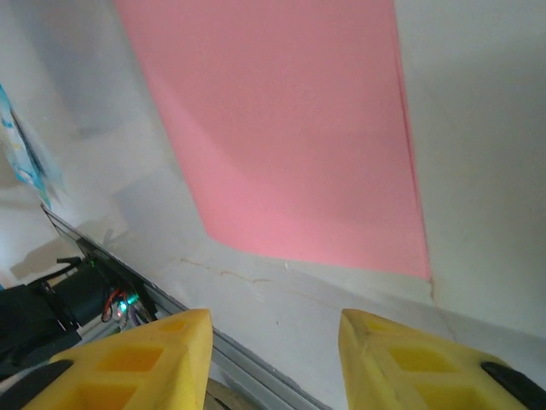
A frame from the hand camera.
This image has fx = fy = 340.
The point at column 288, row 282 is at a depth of 143 millimetres.
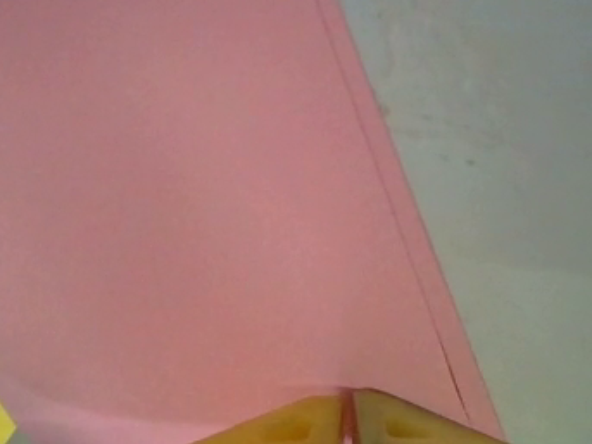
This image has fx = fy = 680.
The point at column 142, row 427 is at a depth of 113 millimetres.
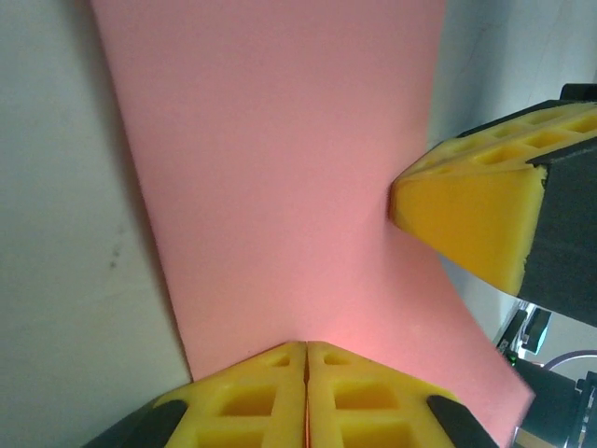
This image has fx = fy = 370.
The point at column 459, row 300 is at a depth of 206 millimetres.
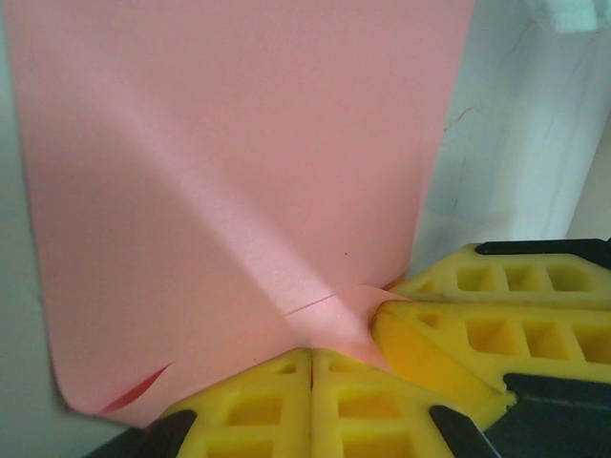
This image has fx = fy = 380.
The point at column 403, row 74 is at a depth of 90 millimetres.
